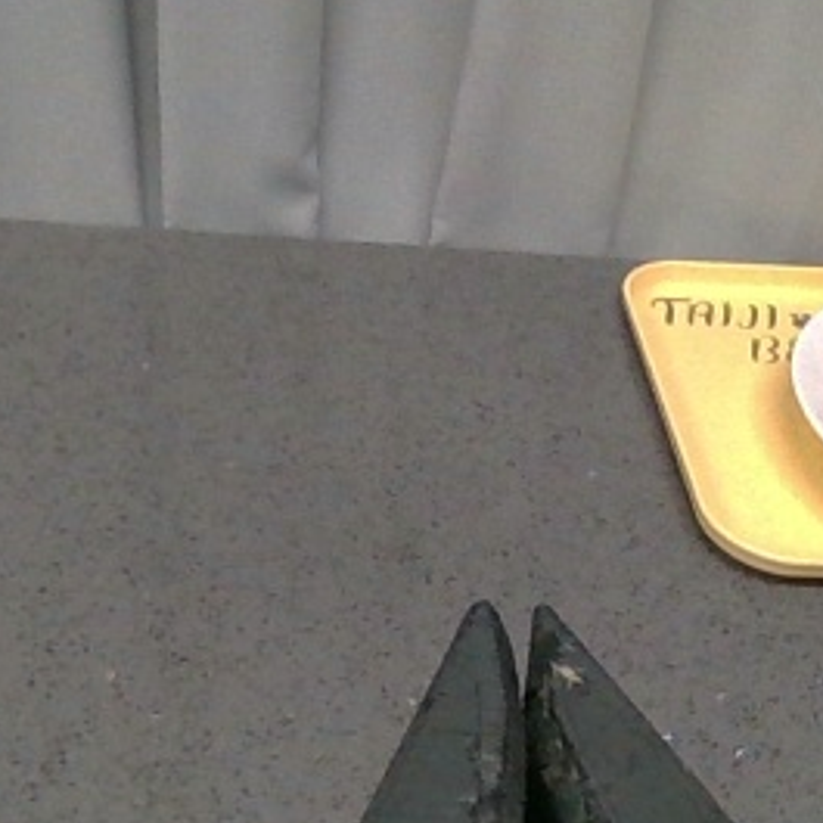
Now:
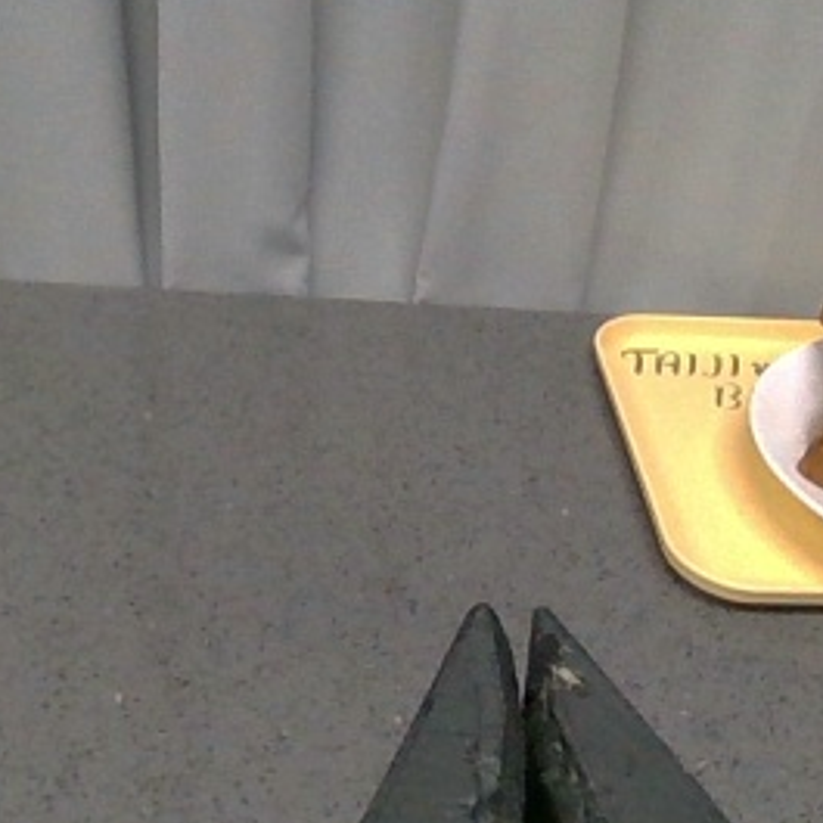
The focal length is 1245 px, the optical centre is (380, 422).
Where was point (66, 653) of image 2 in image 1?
[55, 625]
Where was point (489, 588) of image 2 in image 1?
[509, 558]
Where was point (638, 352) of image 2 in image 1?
[669, 301]
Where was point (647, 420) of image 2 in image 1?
[680, 375]
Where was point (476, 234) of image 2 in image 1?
[497, 174]
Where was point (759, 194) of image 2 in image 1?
[801, 133]
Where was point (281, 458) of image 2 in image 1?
[287, 412]
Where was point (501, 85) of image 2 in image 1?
[527, 12]
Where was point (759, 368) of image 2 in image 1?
[799, 319]
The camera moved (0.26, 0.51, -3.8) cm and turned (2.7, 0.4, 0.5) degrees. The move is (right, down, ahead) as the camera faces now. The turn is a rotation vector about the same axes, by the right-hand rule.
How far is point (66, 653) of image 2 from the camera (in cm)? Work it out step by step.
Same point in image 1: (55, 625)
Lens distortion: small
Without the rotation = (55, 625) rotated by (-2.7, -0.4, -0.5) degrees = (45, 689)
Disparity in y = 689 − 653 = 36 px
Pixels from centre = 689 − 422 = 267 px
Depth = (focal length × move down − pixels from centre × move ahead) ÷ disparity = (1245 × 0.51 − 267 × (-3.8)) ÷ 36 = (634.95 − (-1014.6)) ÷ 36 = 1649.55 ÷ 36 = 45.8 cm
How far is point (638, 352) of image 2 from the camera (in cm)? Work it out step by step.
Same point in image 1: (669, 301)
Lens distortion: small
Without the rotation = (669, 301) rotated by (-2.7, -0.4, -0.5) degrees = (658, 358)
Disparity in x = 658 − 638 = 20 px
Pixels from centre = 658 − 380 = 278 px
Depth = (focal length × move right − pixels from centre × move ahead) ÷ disparity = (1245 × 0.26 − 278 × (-3.8)) ÷ 20 = (323.7 − (-1056.4)) ÷ 20 = 1380.1 ÷ 20 = 69.0 cm
